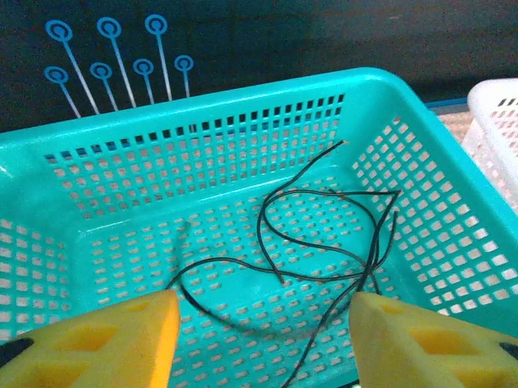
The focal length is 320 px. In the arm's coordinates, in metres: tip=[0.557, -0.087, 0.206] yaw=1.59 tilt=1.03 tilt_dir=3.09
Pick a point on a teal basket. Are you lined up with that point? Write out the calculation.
Teal basket: pixel (203, 100)
Going straight down, the gripper lands at: (237, 358)
Offset right in the picture: about -0.039 m
Offset up in the picture: about 0.170 m
Picture right, in the arm's axes = (cos(yaw), sin(yaw)) = (cos(1.59), sin(1.59)) = (-0.019, 1.000)
Picture up, in the arm's axes = (-sin(yaw), cos(yaw)) = (-1.000, -0.019)
Move = offset right * picture right + offset up * picture up = -0.039 * (-0.019, 1.000) + 0.170 * (-1.000, -0.019) = (-0.169, -0.042) m
New position = tip + move = (0.557, -0.087) + (-0.169, -0.042) = (0.388, -0.129) m
Length of the move = sqrt((-0.169)^2 + (-0.042)^2) = 0.174 m
Lined up (within 0.02 m)? 0.174 >= 0.02, so no
